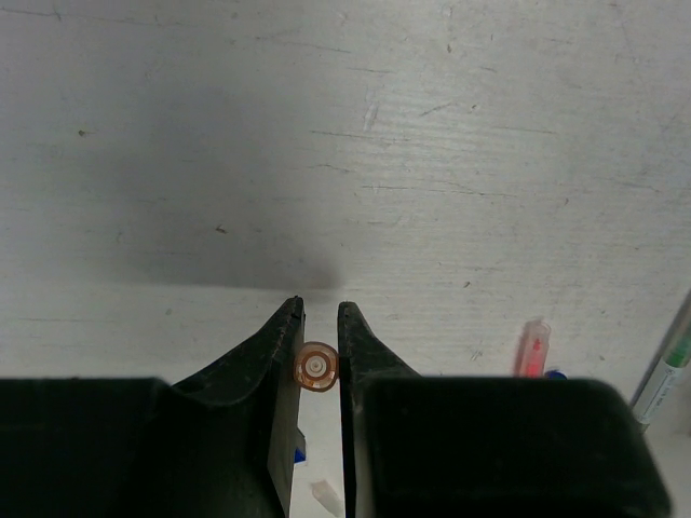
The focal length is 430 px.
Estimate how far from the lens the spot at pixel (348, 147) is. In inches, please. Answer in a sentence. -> Relative to the camera, the spot at pixel (348, 147) sits at a depth of 5.0 in.
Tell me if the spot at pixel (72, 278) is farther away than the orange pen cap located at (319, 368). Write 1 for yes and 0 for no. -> 1
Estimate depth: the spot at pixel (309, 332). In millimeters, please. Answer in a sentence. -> The z-distance from the camera to the spot at pixel (309, 332) is 174 mm.
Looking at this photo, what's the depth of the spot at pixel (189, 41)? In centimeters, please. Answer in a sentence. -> In this image, the depth of the spot at pixel (189, 41) is roughly 10.7 cm.
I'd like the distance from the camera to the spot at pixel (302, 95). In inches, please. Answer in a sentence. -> The camera sees the spot at pixel (302, 95) at a depth of 4.6 in.
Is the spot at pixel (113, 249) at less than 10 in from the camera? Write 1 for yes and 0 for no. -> 1
